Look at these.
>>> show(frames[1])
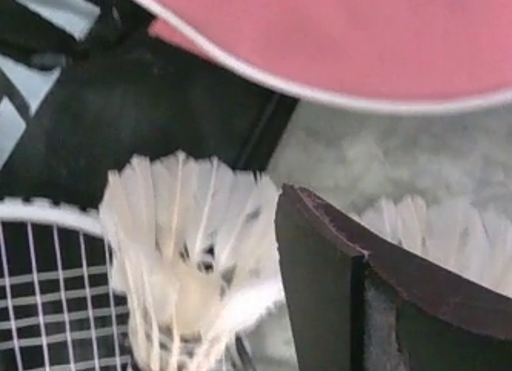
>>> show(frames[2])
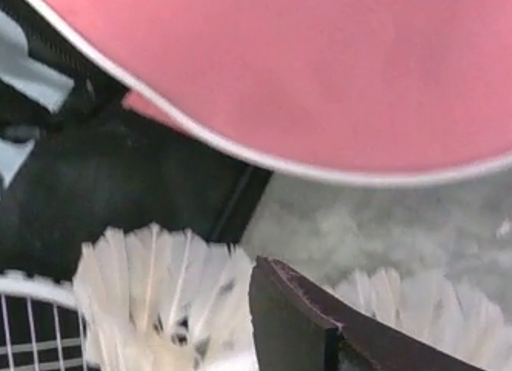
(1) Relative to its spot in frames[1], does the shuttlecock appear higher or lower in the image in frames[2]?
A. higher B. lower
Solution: B
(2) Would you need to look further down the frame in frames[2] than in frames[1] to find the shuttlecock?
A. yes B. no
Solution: A
